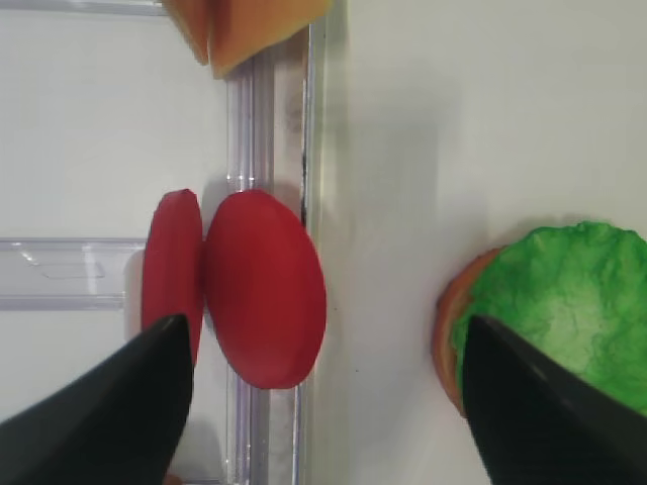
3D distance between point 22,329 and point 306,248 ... 15.9cm
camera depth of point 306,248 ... 18.4cm
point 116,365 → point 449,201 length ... 19.5cm
